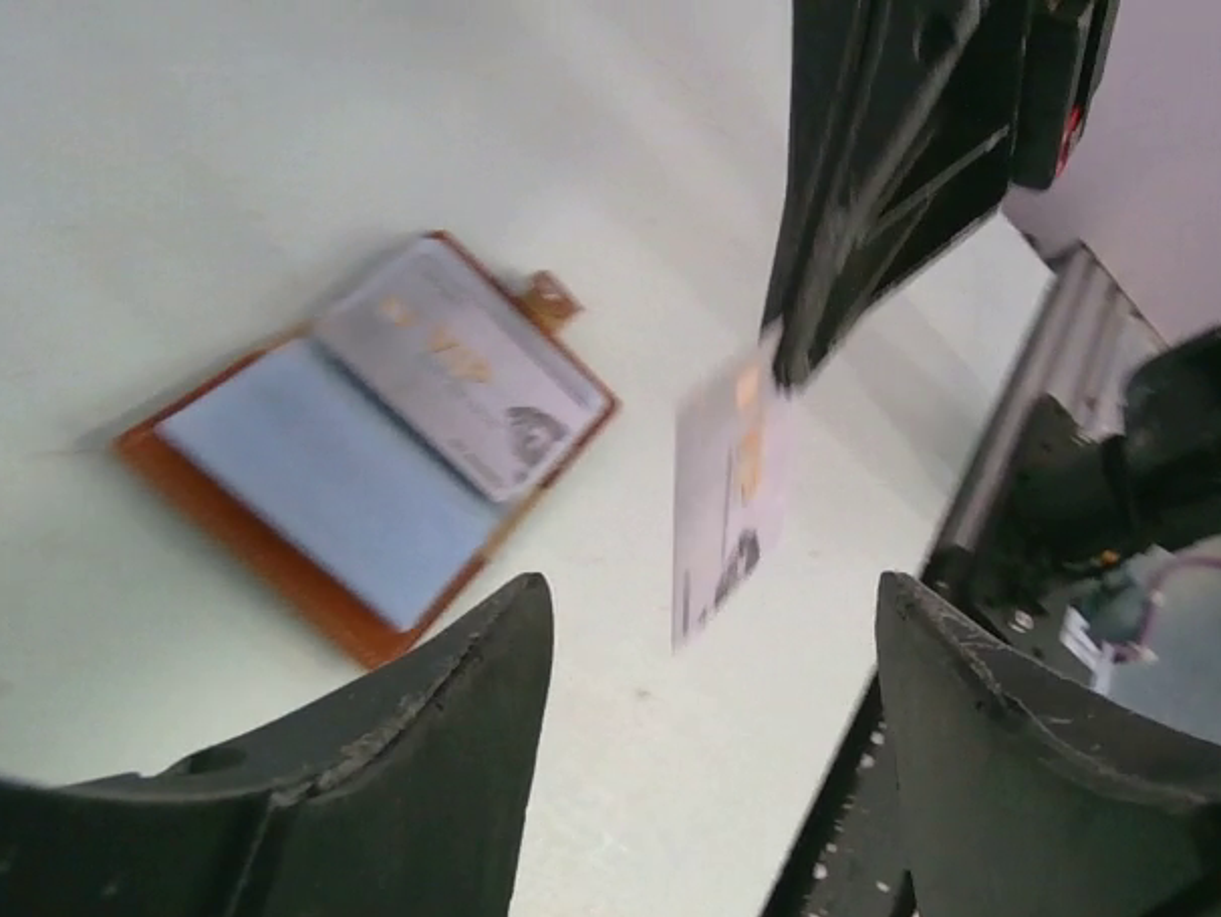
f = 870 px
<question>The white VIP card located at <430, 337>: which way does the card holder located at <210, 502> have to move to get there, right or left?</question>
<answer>right</answer>
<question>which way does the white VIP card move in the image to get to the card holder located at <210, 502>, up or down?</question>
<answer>down</answer>
